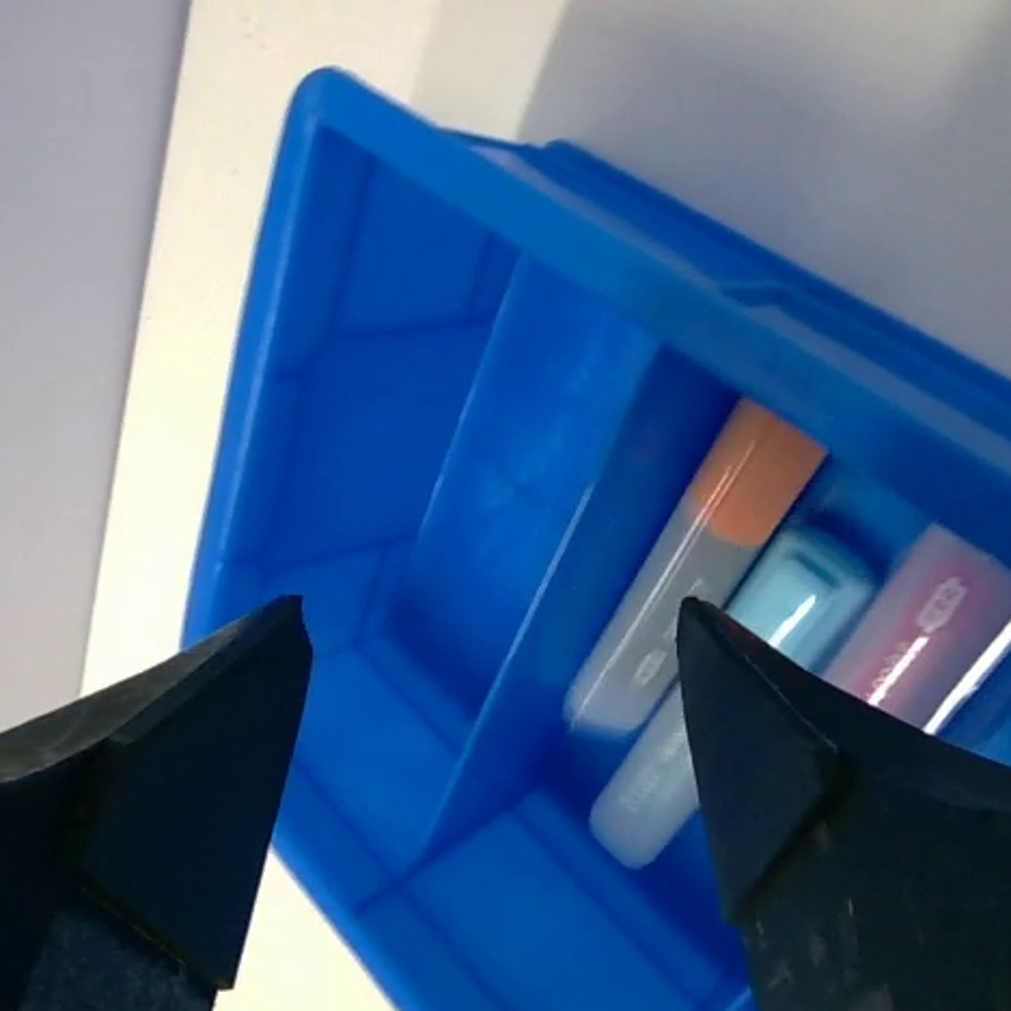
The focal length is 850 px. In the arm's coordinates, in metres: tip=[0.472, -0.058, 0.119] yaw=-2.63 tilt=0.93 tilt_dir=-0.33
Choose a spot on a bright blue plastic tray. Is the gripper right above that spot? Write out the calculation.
Bright blue plastic tray: at (496, 354)
Going straight down, the gripper lands at: (710, 537)
Gap right in the picture ≈ -0.081 m
Gap up in the picture ≈ 0.040 m
Picture right, in the arm's axes = (cos(yaw), sin(yaw)) = (cos(-2.63), sin(-2.63)) = (-0.872, -0.490)
Picture up, in the arm's axes = (-sin(yaw), cos(yaw)) = (0.490, -0.872)
Move = gap right × picture right + gap up × picture up = -0.081 × (-0.872, -0.490) + 0.040 × (0.490, -0.872) = (0.090, 0.005) m
Target = tip + move = (0.472, -0.058) + (0.090, 0.005) = (0.562, -0.053) m
Distance to move = √(0.090² + 0.005²) = 0.090 m
Lined up (within 0.02 m)? 0.090 ≥ 0.02, so no
